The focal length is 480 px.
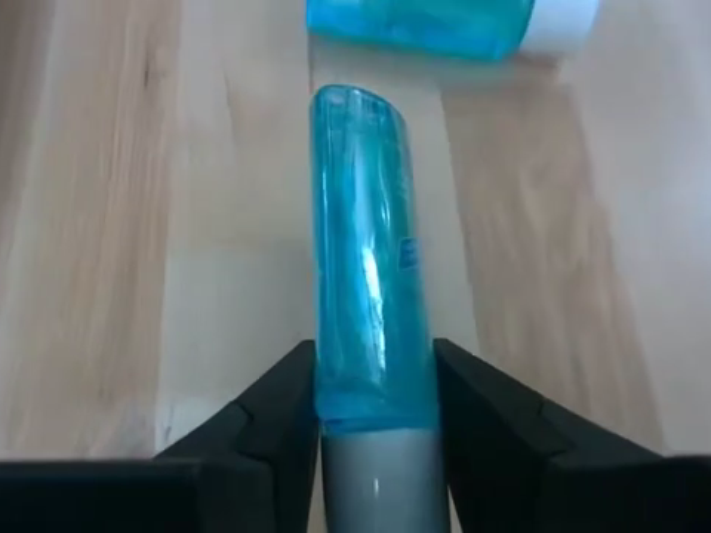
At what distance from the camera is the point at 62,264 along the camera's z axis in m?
0.132

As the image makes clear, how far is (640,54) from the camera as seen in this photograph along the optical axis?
175mm

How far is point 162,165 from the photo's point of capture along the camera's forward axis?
0.144m

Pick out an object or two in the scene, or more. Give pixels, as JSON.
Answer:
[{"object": "blue see-through tube", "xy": [366, 253]}]

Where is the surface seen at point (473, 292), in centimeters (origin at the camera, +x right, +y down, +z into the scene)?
(3.4, 0.7, 13.9)

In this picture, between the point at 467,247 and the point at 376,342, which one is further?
the point at 467,247

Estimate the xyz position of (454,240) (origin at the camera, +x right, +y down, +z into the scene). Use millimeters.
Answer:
(29, -8, 144)

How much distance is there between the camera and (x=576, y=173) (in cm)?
15.6

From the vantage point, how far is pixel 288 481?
65mm

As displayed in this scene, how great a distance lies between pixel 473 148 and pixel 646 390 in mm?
86

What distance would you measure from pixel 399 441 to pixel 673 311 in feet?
0.354

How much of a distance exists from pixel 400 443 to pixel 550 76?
14.4 cm

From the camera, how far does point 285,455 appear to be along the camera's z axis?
0.205 ft

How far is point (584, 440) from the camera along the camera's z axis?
63 mm

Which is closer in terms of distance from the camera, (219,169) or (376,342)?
(376,342)

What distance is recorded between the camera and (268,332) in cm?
13.0

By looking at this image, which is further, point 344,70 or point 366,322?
point 344,70

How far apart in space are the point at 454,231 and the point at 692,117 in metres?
0.097
